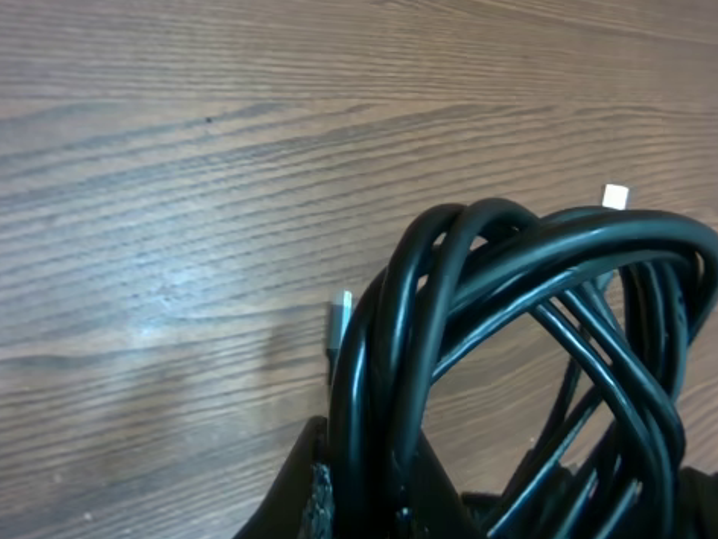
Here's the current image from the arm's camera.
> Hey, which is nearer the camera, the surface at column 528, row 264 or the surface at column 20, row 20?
surface at column 528, row 264
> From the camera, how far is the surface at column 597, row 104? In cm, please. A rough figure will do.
47
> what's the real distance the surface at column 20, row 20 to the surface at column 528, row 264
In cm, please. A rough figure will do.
29
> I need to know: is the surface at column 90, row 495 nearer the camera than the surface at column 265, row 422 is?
yes
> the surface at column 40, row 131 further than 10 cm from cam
yes
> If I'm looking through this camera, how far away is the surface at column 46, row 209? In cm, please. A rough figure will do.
25
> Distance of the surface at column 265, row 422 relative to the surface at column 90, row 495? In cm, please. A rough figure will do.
9
